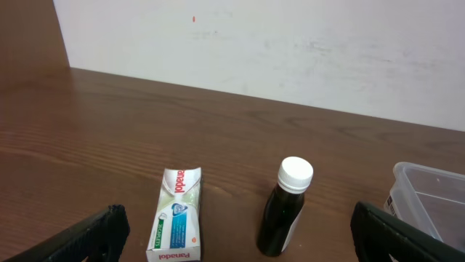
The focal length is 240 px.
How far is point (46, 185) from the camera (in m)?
0.311
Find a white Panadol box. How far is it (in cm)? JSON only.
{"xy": [173, 247], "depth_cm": 22.4}
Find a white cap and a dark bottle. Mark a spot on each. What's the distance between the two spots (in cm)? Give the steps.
White cap: at (296, 169), depth ~ 21.3 cm
Dark bottle: at (285, 204), depth ~ 22.0 cm
Offset in the image plane ~ 3.4 cm
Depth offset = 22.0 - 21.3 = 0.7 cm
Distance = sqrt(offset in the image plane**2 + depth offset**2) = sqrt(3.4**2 + 0.7**2) = 3.5 cm
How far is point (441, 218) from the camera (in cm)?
28.5
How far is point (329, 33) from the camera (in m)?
0.532
